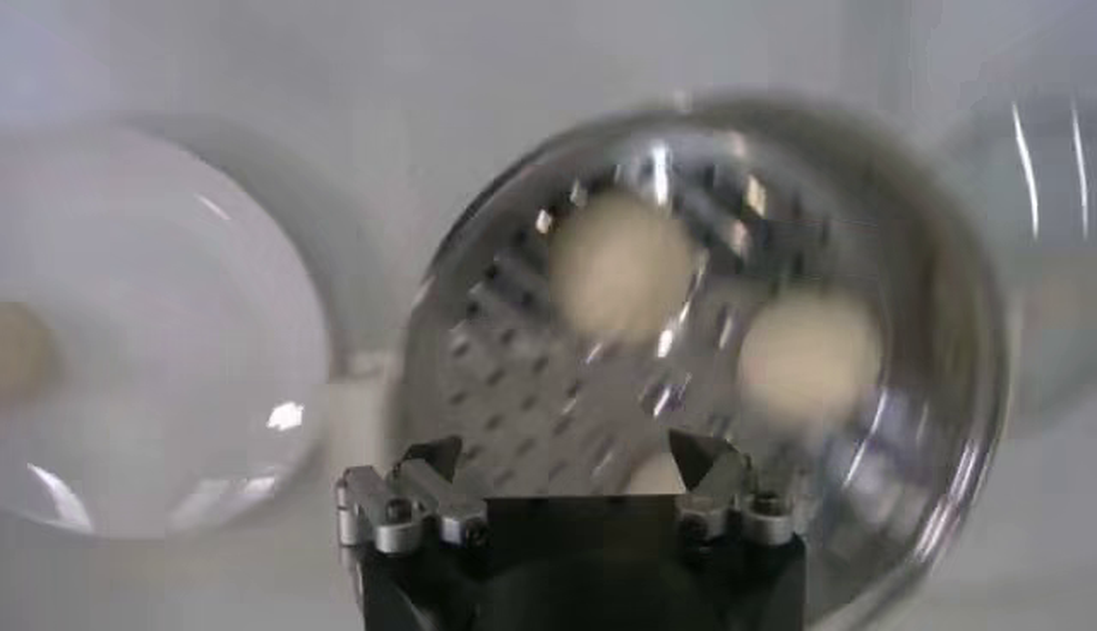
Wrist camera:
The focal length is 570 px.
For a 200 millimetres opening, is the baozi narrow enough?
yes
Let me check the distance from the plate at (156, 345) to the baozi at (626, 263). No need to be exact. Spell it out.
three hundred seventy-seven millimetres
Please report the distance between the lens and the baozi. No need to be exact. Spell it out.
two hundred seventy-three millimetres
